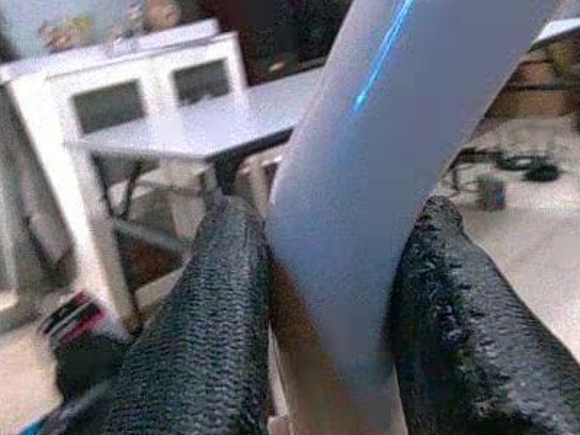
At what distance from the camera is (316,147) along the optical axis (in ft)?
0.27

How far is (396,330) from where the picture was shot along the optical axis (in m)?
0.08

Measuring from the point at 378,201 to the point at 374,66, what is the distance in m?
0.02

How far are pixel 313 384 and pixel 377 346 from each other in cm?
1.2

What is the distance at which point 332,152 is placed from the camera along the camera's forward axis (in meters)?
0.08

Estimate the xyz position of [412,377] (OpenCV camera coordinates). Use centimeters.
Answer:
(1.5, 1.9, 7.1)

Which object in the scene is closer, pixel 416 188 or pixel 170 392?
pixel 170 392

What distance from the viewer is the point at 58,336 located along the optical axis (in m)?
1.12

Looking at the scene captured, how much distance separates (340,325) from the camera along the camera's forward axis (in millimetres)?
85

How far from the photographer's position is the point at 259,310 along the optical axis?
6.9cm

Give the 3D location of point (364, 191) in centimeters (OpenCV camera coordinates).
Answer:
(1.0, -0.4, 7.9)

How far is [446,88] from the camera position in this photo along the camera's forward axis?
7.6cm

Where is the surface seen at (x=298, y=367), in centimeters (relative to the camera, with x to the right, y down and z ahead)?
(0.1, 2.3, 9.1)

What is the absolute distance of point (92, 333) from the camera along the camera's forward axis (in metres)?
1.12

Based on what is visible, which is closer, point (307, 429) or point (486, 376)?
point (486, 376)

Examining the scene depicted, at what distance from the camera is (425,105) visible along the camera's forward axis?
7.6 cm

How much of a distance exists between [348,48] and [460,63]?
15 mm

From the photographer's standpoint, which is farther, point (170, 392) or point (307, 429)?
point (307, 429)

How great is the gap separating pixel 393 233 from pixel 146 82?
1.56 meters

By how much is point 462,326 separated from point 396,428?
0.03 metres
